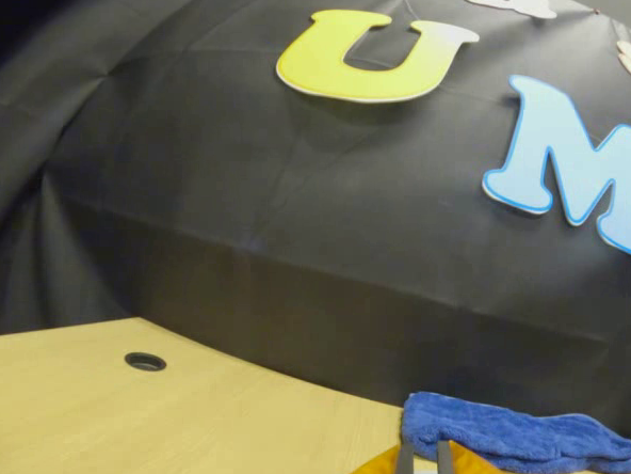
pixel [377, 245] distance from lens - 494 mm
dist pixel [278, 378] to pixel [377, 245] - 270 mm
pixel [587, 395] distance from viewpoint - 376 mm
